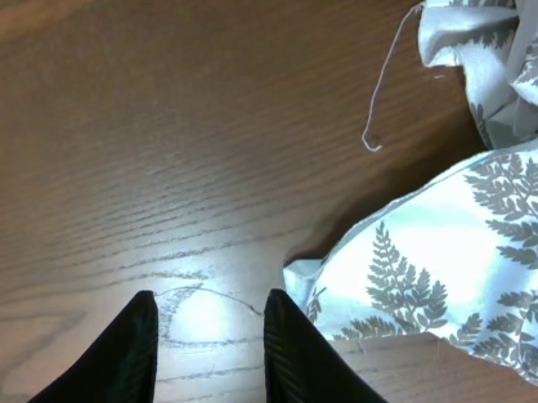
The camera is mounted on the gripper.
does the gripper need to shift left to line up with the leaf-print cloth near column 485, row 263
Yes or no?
no

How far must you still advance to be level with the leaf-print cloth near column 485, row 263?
~4.4in

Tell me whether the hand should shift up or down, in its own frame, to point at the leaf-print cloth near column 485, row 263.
down

